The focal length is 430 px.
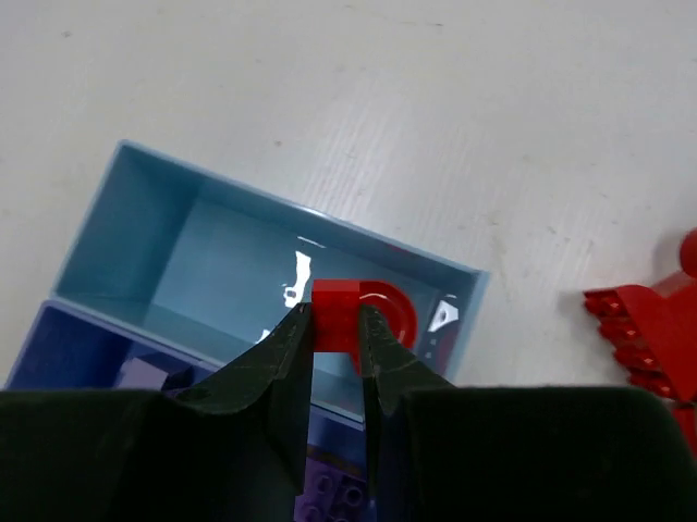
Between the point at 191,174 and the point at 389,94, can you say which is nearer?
the point at 191,174

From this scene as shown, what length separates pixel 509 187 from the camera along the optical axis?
0.819 ft

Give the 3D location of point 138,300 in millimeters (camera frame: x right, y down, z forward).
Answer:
(-116, 18, 231)

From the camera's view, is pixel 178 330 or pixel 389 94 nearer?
pixel 178 330

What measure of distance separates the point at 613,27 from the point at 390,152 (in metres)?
0.16

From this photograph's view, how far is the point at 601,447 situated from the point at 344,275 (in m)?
0.21

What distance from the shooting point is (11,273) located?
247mm

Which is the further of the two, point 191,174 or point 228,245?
point 228,245

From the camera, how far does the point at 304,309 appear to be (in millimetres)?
139

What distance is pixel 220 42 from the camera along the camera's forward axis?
26.2cm

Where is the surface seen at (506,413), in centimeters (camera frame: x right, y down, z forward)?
(1.2, 1.1, 3.2)

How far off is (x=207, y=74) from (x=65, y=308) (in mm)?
163

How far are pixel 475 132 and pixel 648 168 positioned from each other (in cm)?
10.5

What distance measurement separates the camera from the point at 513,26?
0.26 metres

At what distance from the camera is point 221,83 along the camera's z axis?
0.849 ft

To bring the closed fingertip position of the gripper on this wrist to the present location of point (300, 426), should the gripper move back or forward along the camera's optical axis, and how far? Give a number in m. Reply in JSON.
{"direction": "back", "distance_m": 0.031}

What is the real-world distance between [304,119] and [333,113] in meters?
0.02

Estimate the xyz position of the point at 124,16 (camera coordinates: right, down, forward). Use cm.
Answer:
(-14.2, -15.7, 26.4)

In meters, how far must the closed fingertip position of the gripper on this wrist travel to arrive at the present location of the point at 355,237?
0.05

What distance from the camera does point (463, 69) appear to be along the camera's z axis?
25.8 centimetres

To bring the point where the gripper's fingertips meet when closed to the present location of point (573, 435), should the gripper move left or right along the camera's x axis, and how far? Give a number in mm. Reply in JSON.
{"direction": "right", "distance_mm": 22}

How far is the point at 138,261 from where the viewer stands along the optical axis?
0.22m

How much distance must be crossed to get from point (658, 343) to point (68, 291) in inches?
10.85

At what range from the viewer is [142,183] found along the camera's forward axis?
0.20m

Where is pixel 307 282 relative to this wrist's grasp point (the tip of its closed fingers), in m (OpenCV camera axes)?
(-0.019, -0.008, 0.092)
